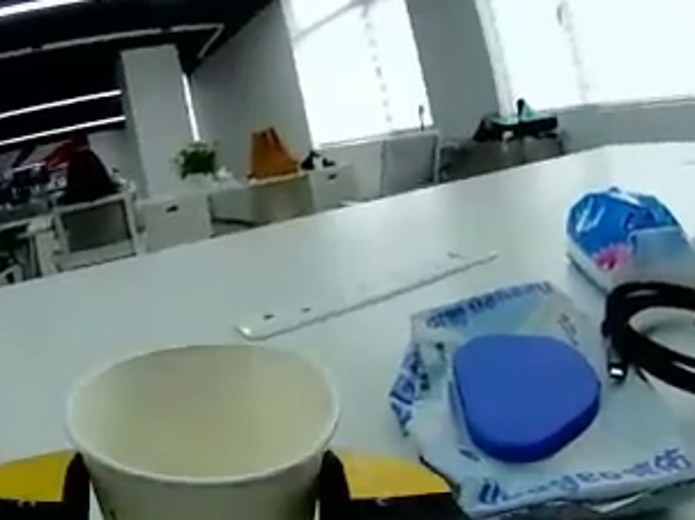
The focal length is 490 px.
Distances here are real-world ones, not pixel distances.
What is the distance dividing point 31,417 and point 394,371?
9.80 inches

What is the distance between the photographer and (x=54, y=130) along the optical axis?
4.57 m

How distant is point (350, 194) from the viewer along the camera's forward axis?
11.941 feet

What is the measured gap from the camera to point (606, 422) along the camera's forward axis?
18.9cm

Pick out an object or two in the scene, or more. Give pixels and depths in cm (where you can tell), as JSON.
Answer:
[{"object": "blue pouch", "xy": [523, 394], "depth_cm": 22.1}, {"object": "white paper cup", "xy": [201, 498], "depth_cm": 8.6}, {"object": "blue tissue pack", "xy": [631, 233]}]

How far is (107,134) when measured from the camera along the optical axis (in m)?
4.91

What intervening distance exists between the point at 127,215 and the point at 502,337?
2.88 m

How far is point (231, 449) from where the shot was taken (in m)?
0.13

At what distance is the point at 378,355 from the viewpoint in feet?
1.10

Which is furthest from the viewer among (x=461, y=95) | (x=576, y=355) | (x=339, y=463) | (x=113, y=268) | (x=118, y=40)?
(x=118, y=40)

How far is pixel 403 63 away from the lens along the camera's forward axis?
3.51 m

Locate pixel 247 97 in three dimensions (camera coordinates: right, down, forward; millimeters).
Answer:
(-1150, -1944, 5490)

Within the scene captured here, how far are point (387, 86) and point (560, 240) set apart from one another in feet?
11.37

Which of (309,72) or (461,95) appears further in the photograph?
(309,72)

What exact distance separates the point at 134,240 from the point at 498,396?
2866mm

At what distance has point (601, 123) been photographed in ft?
7.28

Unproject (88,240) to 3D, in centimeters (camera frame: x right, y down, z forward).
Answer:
(-159.5, -10.8, 269.7)

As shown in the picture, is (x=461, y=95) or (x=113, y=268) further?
(x=461, y=95)
